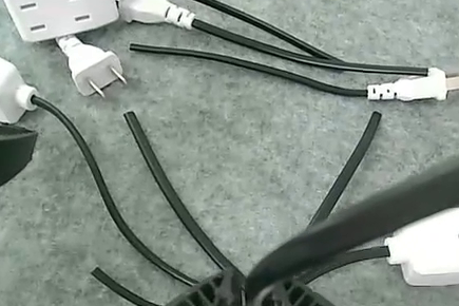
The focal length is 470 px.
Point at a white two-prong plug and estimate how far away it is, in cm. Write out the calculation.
Position in the image: (94, 68)
Endpoints: (71, 71), (113, 54)
Size in the image = √((113 − 71)² + (71 − 54)²) = 45 px
True size ≈ 2.2 cm
Depth = focal length × true size / size in the image = 470 × 2.2 / 45 = 23.0 cm
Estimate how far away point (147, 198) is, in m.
0.22
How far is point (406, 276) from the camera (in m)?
0.21
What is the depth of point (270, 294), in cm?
11.9
